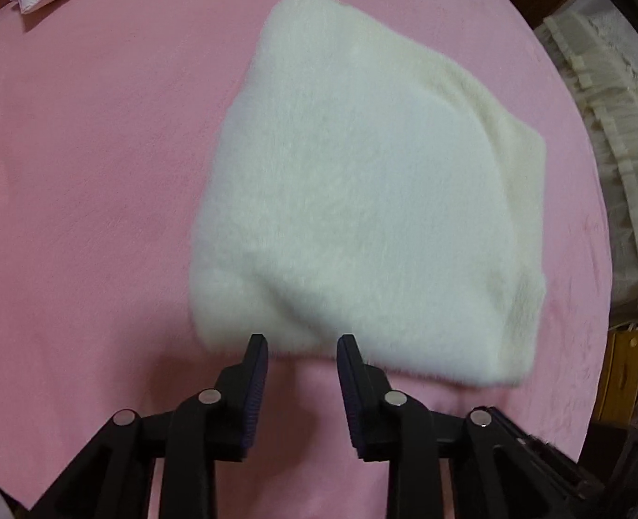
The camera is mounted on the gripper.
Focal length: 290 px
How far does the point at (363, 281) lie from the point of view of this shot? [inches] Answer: Approximately 6.5 in.
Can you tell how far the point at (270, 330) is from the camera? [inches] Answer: Approximately 6.1 in.
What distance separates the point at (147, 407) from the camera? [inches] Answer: Approximately 5.2 in.
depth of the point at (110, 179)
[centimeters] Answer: Approximately 14.9 cm.
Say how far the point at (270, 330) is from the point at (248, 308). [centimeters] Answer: Approximately 1.8 cm.
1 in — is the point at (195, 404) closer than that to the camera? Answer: No.
